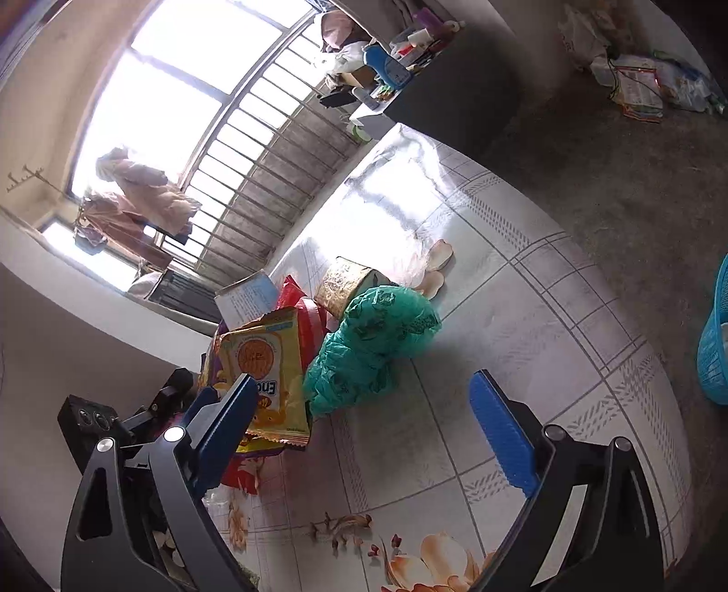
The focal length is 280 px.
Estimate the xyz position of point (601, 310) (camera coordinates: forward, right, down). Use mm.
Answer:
(116, 137, 6)

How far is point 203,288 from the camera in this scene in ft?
5.901

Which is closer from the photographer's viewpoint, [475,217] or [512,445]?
[512,445]

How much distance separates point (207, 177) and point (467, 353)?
2.433 metres

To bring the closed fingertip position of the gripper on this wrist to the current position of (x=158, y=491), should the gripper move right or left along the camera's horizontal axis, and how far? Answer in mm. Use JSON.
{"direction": "left", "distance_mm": 52}

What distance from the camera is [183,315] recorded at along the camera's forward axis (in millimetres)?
1434

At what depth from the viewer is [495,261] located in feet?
0.590

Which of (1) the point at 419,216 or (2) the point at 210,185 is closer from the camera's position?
(1) the point at 419,216

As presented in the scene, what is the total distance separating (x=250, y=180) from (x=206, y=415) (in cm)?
237.5

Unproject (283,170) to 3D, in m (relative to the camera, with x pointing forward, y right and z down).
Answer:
(2.067, -0.647, -1.077)

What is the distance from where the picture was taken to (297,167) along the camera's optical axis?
2.089 metres

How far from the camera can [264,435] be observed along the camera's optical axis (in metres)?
0.192

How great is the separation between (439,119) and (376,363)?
0.950m

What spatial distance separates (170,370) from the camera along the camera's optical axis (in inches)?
46.84

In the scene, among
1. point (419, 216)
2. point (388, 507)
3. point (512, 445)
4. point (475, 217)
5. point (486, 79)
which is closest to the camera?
point (512, 445)

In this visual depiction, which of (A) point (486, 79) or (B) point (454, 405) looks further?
(A) point (486, 79)

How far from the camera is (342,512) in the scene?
0.180 m

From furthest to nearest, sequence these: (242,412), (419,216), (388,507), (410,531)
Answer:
(419,216)
(388,507)
(410,531)
(242,412)

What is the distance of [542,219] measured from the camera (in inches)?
6.83

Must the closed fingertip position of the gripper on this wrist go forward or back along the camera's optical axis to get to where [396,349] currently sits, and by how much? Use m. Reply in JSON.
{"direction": "forward", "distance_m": 0.060}

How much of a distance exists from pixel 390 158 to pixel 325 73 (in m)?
1.416

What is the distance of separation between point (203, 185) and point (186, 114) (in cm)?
67.5

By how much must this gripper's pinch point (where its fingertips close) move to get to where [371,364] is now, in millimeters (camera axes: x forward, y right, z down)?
(61, 6, 7)

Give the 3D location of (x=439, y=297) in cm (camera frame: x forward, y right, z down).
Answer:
(20.6, 5.9, -0.3)

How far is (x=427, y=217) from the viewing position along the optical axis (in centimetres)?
25.4

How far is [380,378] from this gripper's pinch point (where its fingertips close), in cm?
6.9

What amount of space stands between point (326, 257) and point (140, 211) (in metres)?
1.827
